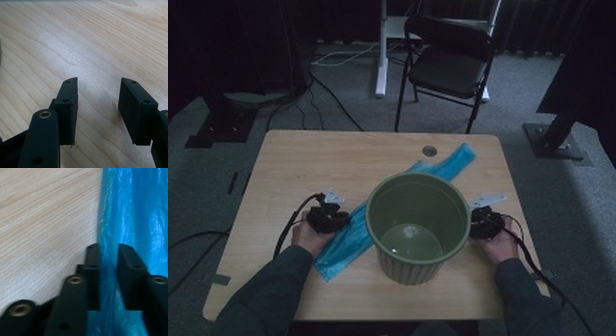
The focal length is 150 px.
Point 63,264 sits 114 mm from the camera.
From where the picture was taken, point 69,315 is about 53 mm away.
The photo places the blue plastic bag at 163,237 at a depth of 108 mm.
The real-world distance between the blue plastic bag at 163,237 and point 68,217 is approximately 77 mm.
